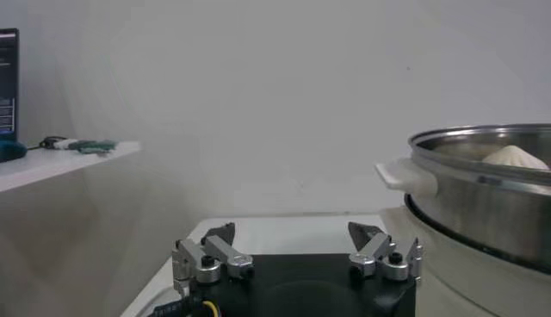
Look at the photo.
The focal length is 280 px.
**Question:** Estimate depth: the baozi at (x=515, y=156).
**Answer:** It's 13.7 inches away.

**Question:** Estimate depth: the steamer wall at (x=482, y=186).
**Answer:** It's 8.5 inches away.

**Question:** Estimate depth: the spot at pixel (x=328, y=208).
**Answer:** It's 26.8 inches away.

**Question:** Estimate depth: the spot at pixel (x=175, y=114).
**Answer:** It's 26.2 inches away.

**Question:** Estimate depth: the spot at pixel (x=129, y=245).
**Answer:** It's 29.7 inches away.

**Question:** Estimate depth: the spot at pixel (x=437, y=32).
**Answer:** It's 22.4 inches away.

